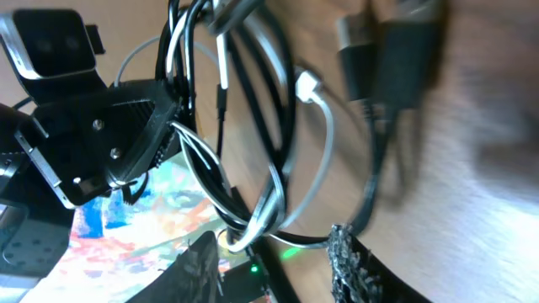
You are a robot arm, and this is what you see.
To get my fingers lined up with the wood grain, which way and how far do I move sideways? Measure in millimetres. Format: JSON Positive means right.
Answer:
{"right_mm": 69}
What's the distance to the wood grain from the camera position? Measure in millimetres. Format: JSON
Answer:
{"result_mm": 101}
